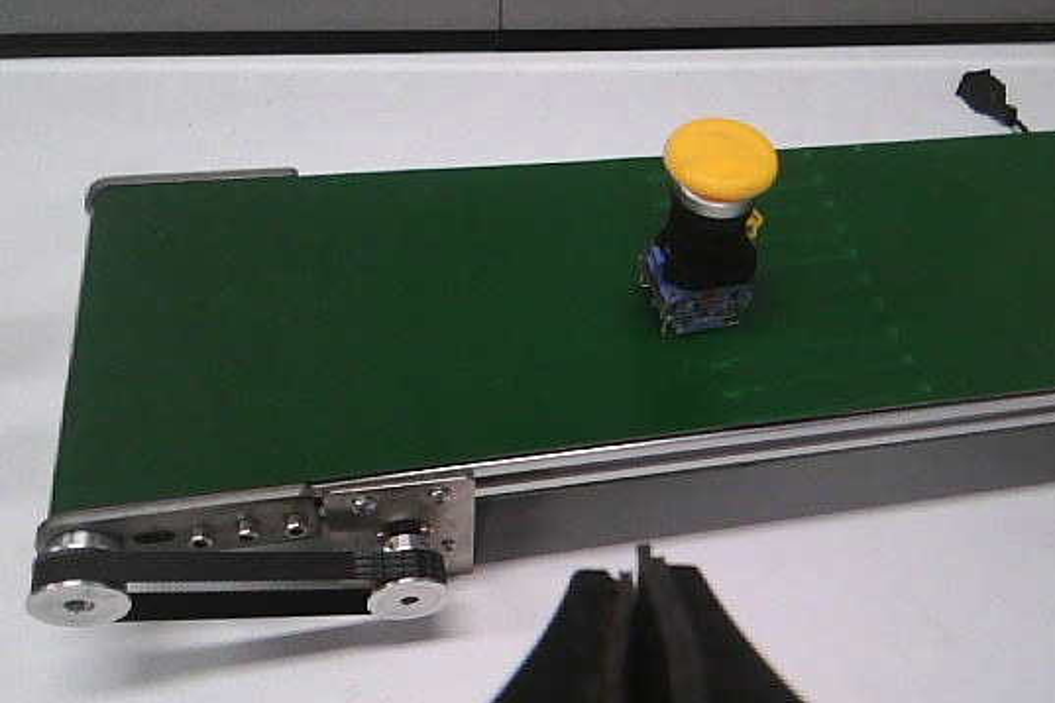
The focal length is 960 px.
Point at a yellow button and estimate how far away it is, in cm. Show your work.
Position in the image: (721, 160)
Endpoints: (665, 160), (777, 160)
Size in the image = 777 - 665 = 112 px
True size: about 3.7 cm
Distance = focal length * true size / size in the image = 960 * 3.7 / 112 = 31.7 cm
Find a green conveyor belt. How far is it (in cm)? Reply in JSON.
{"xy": [321, 326], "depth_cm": 35.1}
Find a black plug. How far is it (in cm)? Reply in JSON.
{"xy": [985, 91], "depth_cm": 59.2}
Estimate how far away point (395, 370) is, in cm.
34.2
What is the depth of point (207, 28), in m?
0.54
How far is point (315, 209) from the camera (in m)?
0.39
